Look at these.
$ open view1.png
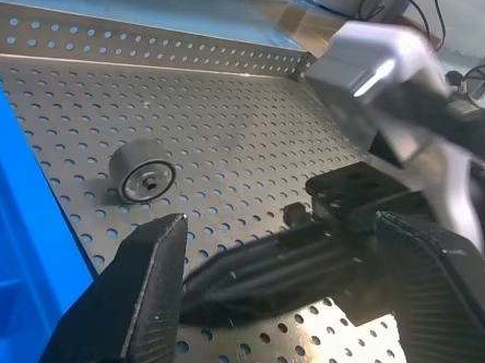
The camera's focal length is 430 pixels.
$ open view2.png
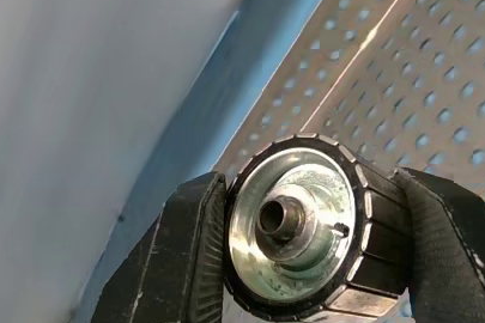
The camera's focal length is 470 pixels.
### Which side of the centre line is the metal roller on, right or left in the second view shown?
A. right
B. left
A. right

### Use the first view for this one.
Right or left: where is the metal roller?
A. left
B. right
A. left

